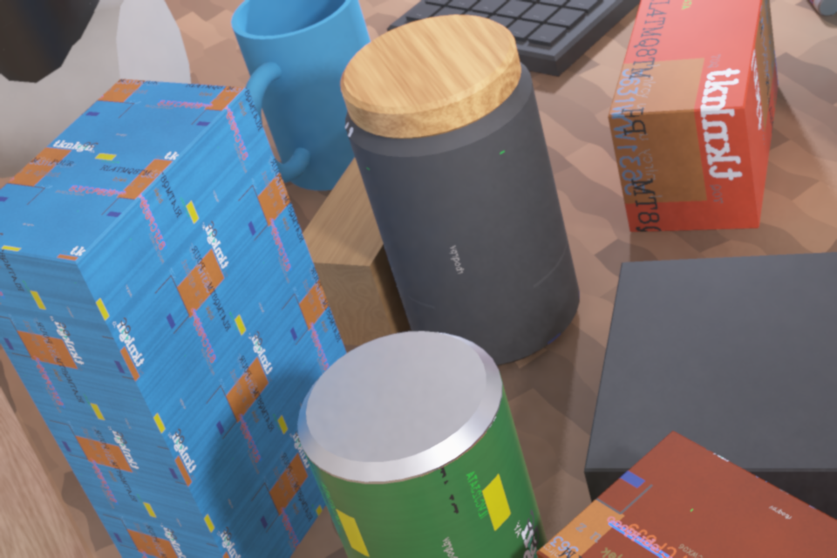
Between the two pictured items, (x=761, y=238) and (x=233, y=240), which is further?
(x=761, y=238)

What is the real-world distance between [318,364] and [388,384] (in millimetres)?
124

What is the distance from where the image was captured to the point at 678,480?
44.3 cm

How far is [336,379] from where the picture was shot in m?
0.451

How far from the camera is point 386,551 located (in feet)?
1.437

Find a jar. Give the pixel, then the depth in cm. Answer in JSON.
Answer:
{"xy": [462, 184], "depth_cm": 55.6}

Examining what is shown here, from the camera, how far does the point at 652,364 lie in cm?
52.3

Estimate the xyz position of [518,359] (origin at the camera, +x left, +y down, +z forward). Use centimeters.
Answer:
(-4.4, 3.5, 61.6)

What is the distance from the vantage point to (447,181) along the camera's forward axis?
0.555 m

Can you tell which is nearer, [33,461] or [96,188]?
[96,188]

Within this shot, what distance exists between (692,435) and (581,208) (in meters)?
0.226

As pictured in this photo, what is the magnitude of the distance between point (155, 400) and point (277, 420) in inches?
2.90

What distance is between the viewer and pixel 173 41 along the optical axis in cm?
72.3

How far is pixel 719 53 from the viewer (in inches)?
25.57

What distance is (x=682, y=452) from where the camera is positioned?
0.452 metres

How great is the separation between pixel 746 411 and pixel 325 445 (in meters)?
0.157

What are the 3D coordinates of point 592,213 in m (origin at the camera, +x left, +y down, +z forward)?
(-0.086, -0.032, 0.692)

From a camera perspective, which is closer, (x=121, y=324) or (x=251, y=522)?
(x=121, y=324)
